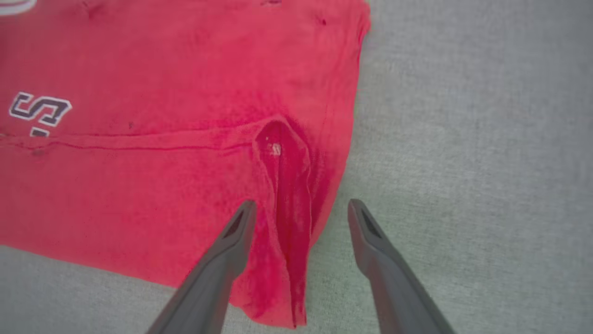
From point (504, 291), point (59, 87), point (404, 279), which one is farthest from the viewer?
point (59, 87)

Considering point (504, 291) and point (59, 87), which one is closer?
point (504, 291)

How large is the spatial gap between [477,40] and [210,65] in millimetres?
191

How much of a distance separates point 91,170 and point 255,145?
126 millimetres

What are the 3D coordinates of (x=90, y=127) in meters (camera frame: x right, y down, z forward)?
(-0.155, -0.029, 0.167)

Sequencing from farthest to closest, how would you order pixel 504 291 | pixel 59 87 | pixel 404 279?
pixel 59 87 > pixel 504 291 > pixel 404 279

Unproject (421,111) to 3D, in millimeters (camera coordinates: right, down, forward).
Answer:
(83, -36, 150)

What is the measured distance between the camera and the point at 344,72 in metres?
0.15

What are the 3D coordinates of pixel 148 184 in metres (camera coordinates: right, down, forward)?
(-0.101, 0.013, 0.153)

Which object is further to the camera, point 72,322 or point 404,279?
point 72,322

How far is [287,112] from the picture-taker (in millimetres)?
143

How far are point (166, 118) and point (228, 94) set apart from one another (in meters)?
0.05

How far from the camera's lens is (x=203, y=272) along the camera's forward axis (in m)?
0.07

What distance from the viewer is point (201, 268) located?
0.07 metres

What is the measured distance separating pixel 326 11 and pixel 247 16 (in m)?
0.06

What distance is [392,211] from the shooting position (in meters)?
0.14

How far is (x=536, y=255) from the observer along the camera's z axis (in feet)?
0.42

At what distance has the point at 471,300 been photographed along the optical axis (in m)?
0.13

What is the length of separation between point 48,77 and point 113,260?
0.16 m

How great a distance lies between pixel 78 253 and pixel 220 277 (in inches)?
6.51

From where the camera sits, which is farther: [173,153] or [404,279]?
[173,153]

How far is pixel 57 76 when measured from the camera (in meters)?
0.18

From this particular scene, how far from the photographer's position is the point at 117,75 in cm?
17.0
